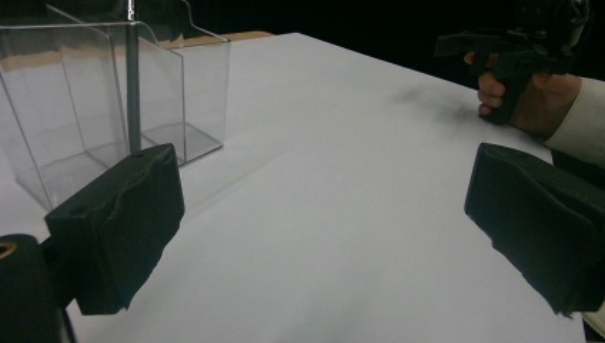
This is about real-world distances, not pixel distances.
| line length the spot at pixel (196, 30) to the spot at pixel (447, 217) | 23.5 cm |
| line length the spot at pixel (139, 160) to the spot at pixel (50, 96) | 10.0 cm |
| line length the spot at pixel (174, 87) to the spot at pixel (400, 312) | 18.1 cm |
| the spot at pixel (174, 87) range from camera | 18.9 cm |
